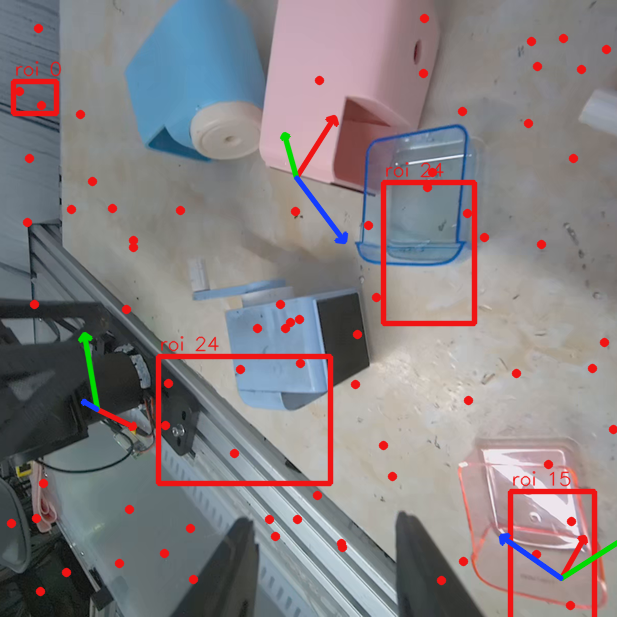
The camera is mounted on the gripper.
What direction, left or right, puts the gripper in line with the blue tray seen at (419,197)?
right
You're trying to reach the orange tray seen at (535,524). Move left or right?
right
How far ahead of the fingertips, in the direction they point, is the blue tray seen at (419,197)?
about 13.7 cm
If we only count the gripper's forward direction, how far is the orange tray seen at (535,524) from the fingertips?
about 6.1 cm
